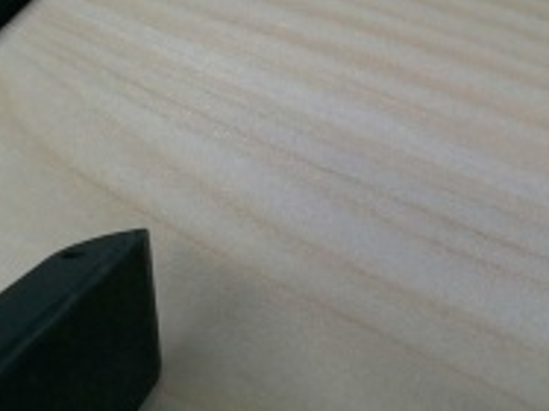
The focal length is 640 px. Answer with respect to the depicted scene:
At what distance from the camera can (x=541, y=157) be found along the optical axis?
108 millimetres

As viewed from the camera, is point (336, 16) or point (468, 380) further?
point (336, 16)

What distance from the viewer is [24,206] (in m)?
0.12

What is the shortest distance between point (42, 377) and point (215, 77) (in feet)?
0.25

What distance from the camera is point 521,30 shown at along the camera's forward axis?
122 mm

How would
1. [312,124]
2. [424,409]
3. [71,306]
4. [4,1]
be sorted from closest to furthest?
[71,306] → [424,409] → [312,124] → [4,1]

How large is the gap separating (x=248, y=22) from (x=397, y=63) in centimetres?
3.2

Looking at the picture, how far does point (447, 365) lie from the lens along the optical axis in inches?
3.69

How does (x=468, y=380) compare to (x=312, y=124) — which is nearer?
(x=468, y=380)

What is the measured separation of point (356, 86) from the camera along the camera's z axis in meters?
0.12

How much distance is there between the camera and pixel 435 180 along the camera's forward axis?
0.11 m

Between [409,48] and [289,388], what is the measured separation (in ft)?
0.23

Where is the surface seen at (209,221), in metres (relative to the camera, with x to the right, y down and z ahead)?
(-0.010, 0.003, 0.112)

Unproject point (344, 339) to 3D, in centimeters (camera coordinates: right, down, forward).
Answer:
(1.1, 2.1, 9.9)

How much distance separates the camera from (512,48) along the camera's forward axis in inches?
4.73

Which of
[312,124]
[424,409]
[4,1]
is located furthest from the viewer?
[4,1]

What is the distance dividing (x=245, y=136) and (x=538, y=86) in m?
0.06

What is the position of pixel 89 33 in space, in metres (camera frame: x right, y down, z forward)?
(-0.036, -0.035, 0.137)

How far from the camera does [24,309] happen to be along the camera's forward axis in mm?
66

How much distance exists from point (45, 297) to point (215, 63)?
0.237ft

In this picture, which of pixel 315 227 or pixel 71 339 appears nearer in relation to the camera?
pixel 71 339

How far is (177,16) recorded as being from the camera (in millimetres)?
136
